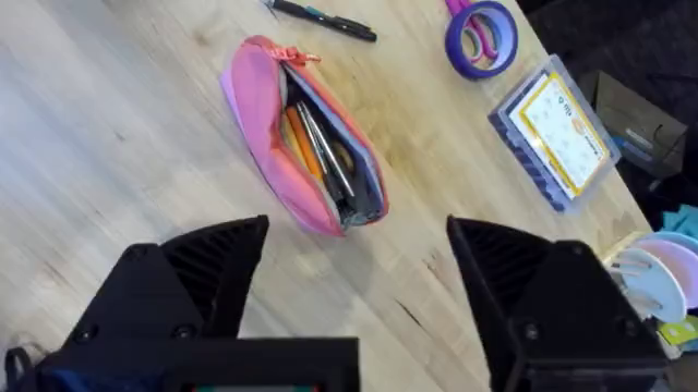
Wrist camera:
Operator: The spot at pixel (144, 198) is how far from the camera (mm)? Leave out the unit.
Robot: 403
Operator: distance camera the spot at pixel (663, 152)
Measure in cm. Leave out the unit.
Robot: 182.5
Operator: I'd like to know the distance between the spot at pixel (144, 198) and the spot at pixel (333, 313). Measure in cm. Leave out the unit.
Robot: 24.3
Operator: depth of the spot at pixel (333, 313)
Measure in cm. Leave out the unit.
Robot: 47.4
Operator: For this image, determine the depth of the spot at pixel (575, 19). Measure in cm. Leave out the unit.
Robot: 177.8
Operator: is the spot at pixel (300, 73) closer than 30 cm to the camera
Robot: no
